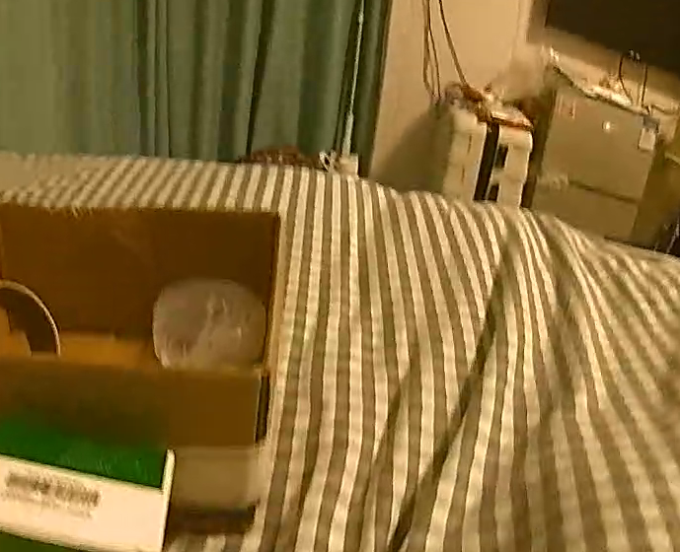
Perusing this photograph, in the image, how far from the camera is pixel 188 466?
26.4 cm

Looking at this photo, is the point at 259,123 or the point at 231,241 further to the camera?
the point at 259,123

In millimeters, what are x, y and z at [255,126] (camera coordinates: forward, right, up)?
(2407, -319, 612)

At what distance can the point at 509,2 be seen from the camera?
2.04 meters

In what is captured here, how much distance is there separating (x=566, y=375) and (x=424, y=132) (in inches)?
77.55

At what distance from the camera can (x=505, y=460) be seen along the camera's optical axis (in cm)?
34.1

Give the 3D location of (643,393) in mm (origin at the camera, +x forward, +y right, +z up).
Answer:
(360, 203, -64)

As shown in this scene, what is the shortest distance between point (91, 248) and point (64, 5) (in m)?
1.47

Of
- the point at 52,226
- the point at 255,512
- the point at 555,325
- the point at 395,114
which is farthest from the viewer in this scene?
the point at 395,114

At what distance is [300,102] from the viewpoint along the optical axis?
239.8 centimetres

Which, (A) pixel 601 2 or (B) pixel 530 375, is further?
(A) pixel 601 2

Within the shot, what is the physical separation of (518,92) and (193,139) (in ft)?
4.18

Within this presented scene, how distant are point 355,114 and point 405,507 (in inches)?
84.45

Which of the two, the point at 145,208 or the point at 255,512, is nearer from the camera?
the point at 255,512

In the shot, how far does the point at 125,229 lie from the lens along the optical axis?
0.40 m

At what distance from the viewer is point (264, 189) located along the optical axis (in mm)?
666

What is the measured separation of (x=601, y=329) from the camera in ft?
1.52

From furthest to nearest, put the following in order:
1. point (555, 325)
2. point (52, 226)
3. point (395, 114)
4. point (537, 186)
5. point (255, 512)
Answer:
1. point (395, 114)
2. point (537, 186)
3. point (555, 325)
4. point (52, 226)
5. point (255, 512)

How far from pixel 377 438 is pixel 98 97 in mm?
1822

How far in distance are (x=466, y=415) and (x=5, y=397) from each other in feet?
0.88

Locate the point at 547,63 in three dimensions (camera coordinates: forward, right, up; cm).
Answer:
(209.4, 79.2, 81.3)

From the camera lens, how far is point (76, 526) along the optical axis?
0.18 meters

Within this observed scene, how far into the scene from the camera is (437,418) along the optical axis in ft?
1.26
